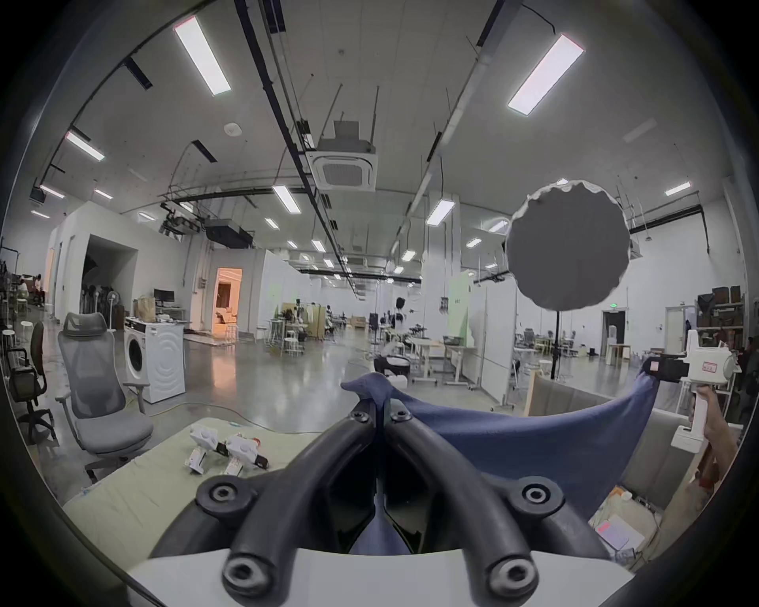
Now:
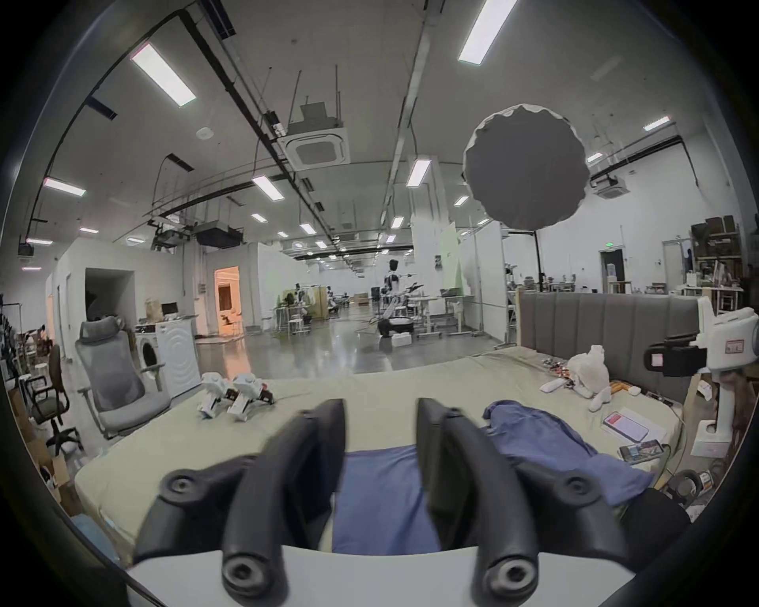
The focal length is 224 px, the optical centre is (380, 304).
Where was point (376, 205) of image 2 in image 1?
[389, 234]
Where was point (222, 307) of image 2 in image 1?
[219, 304]
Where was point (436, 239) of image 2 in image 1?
[446, 280]
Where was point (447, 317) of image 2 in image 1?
[444, 362]
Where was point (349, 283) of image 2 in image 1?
[349, 304]
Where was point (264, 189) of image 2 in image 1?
[283, 199]
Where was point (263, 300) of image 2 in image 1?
[261, 309]
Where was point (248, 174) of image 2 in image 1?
[270, 180]
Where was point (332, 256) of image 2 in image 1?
[337, 275]
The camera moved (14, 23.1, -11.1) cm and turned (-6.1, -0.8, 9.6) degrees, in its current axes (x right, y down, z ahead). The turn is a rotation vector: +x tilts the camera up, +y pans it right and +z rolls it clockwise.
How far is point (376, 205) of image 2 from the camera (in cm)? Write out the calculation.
In image 1: (389, 234)
Lens distortion: small
Without the rotation = (389, 234) rotated by (6.1, 0.8, -9.6) degrees = (378, 206)
Parallax in x = 378 - 376 = 2 px, too small to triangulate
Depth: about 869.3 cm
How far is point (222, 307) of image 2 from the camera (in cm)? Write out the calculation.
In image 1: (219, 304)
Lens distortion: too large to triangulate
Depth: about 682.7 cm
